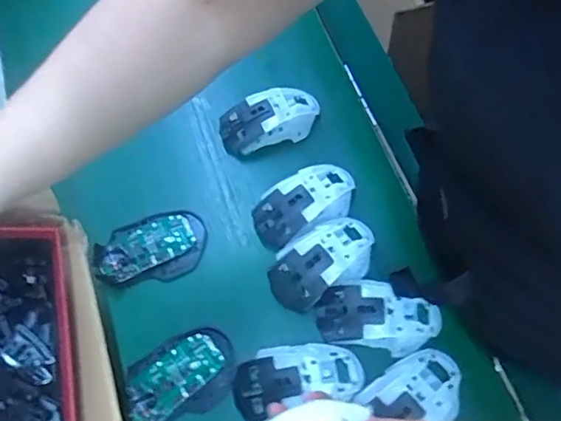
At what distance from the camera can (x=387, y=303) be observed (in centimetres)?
52.4

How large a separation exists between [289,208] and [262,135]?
0.324 feet

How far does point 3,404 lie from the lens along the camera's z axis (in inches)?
15.83

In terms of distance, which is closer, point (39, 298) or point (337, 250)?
point (39, 298)

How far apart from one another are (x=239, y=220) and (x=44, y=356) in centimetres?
23.7

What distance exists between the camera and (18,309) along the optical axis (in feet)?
1.425

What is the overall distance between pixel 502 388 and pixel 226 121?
400 mm

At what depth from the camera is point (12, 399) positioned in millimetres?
402

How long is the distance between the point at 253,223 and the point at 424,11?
0.459 meters

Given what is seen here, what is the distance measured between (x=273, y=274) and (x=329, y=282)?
60 millimetres

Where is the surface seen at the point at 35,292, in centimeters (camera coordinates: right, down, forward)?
(-19.1, 6.4, 43.7)

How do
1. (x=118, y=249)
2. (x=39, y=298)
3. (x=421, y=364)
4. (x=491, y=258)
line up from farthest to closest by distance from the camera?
(x=118, y=249), (x=421, y=364), (x=39, y=298), (x=491, y=258)

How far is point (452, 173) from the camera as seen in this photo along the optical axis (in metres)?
0.415

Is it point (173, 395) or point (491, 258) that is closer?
point (491, 258)

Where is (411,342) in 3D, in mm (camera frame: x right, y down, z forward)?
(124, 125, 532)

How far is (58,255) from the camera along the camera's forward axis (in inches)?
17.21

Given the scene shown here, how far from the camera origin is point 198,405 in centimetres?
52.6

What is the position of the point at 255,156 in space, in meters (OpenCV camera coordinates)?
(-0.029, -0.062, 0.646)

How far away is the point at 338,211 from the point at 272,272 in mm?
96

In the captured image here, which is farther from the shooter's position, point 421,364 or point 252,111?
point 252,111

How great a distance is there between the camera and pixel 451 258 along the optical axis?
428 mm

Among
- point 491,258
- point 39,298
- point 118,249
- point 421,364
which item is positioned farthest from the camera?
point 118,249

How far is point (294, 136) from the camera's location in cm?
64.4
